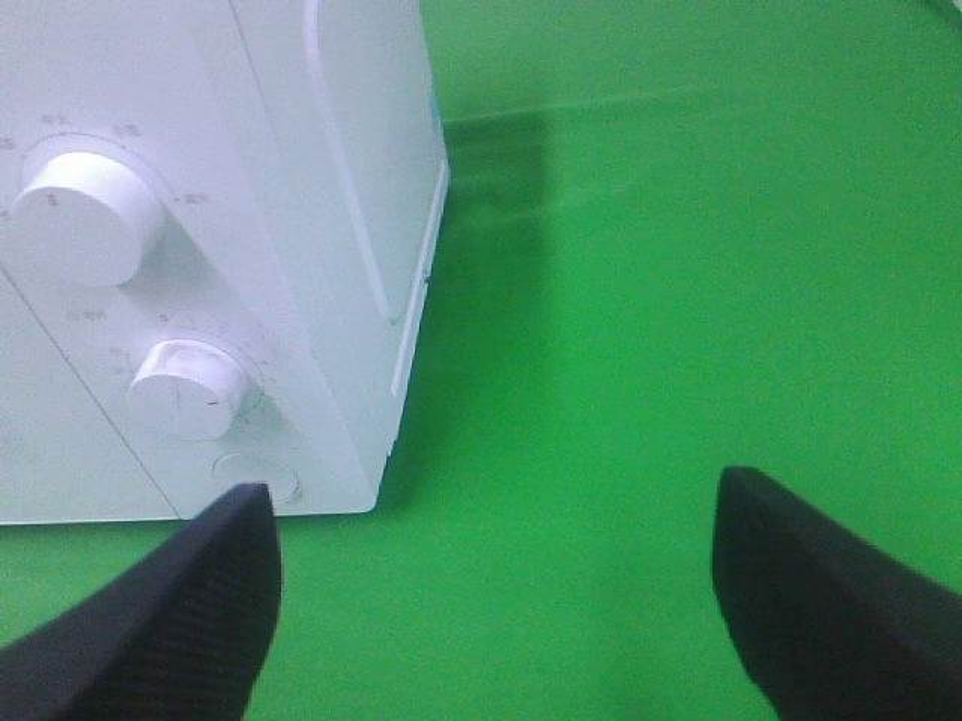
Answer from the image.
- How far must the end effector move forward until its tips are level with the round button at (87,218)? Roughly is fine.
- 5 inches
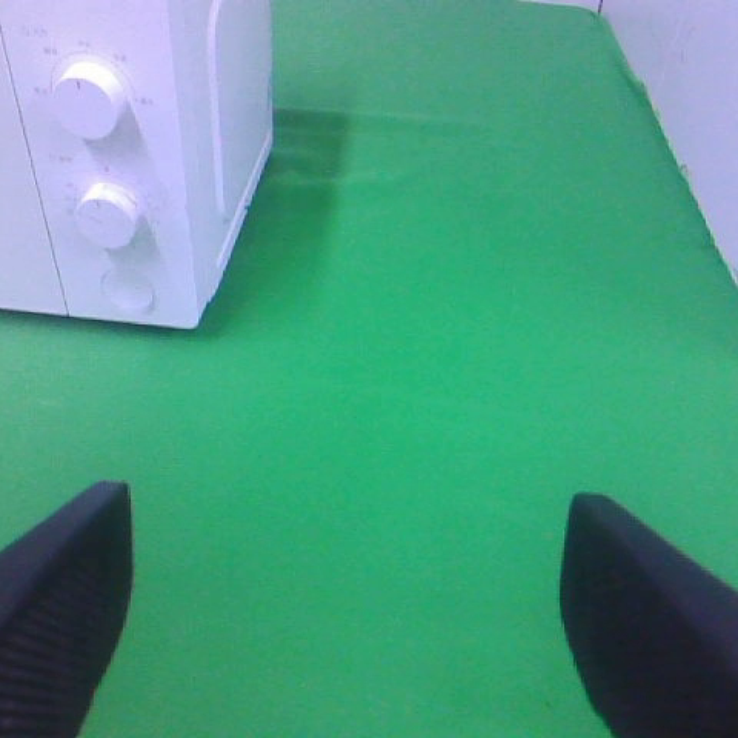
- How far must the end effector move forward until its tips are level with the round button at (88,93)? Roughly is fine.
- 13 inches
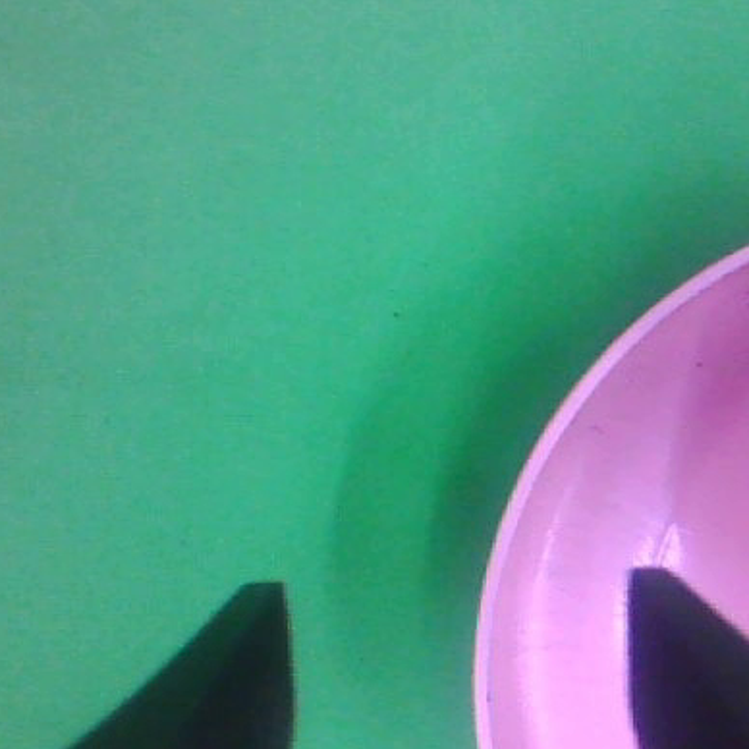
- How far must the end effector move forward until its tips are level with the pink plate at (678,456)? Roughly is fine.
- 4 inches
